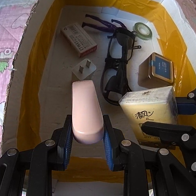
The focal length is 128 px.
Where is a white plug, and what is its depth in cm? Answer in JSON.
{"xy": [84, 70], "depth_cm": 17.2}
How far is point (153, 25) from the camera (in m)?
0.250
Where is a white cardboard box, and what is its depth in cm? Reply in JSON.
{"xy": [39, 17], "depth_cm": 11.1}
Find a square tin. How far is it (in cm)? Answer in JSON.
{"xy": [156, 72], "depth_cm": 17.9}
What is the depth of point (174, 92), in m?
0.188
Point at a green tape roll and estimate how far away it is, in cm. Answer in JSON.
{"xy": [142, 29], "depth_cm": 25.9}
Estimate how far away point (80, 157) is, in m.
0.171
